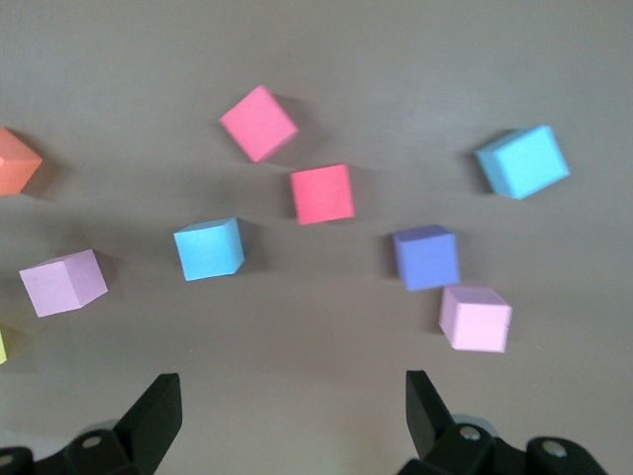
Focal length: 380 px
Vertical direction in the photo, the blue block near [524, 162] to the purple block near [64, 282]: down.
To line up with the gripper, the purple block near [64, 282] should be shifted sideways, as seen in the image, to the right.
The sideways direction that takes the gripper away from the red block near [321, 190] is left.
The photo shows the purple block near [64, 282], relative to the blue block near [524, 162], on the left.
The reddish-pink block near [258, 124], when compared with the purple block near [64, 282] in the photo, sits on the right.
